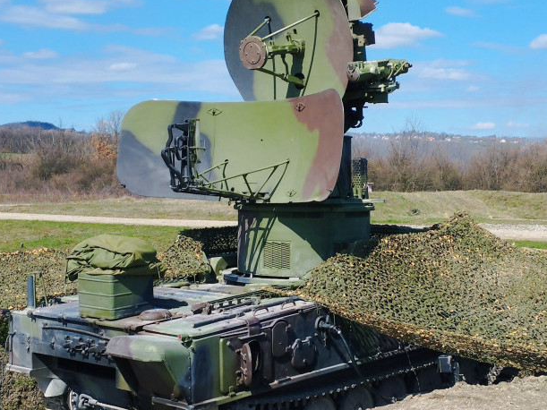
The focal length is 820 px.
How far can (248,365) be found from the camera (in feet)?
29.1

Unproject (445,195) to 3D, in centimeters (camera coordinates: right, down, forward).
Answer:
(891, -49, 4230)

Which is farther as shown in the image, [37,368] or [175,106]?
[175,106]

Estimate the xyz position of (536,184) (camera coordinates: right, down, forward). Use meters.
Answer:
(16.65, -1.27, 51.66)

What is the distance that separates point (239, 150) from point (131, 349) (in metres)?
4.04

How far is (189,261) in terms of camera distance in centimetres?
1220

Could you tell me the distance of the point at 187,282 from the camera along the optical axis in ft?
38.4

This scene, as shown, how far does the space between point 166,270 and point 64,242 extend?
1097cm

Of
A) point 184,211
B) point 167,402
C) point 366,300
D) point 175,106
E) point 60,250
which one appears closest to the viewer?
point 167,402

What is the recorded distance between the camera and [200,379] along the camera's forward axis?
8.51 m

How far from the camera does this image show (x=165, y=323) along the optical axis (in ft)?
29.3

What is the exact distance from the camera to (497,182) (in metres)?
54.3

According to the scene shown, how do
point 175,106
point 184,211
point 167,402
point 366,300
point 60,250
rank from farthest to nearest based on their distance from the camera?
point 184,211
point 60,250
point 175,106
point 366,300
point 167,402

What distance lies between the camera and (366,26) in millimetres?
11726

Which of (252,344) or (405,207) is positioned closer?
(252,344)

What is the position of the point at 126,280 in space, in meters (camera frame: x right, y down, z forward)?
(-1.68, 0.86, 9.31)

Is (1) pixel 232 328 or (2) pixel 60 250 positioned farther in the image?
(2) pixel 60 250

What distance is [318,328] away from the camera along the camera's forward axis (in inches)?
395

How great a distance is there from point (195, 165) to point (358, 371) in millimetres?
3654

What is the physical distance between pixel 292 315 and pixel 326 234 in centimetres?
189

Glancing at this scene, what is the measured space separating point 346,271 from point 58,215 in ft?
76.6

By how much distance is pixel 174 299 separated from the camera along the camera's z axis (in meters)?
10.3

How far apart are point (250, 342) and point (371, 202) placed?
368 centimetres
